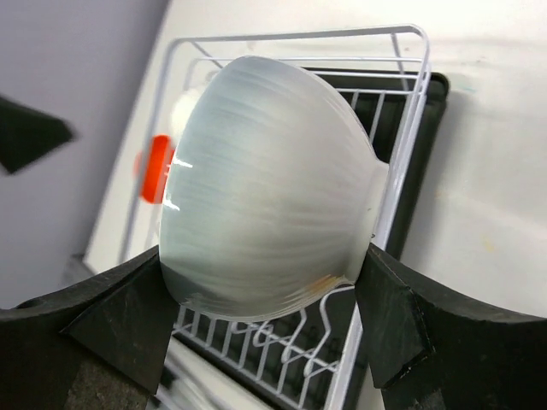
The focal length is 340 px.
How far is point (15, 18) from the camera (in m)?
0.525
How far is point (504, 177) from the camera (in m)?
0.339
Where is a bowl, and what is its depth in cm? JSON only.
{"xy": [265, 179], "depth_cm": 10.4}
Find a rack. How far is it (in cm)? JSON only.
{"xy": [408, 128], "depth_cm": 28.0}
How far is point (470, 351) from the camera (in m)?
0.055
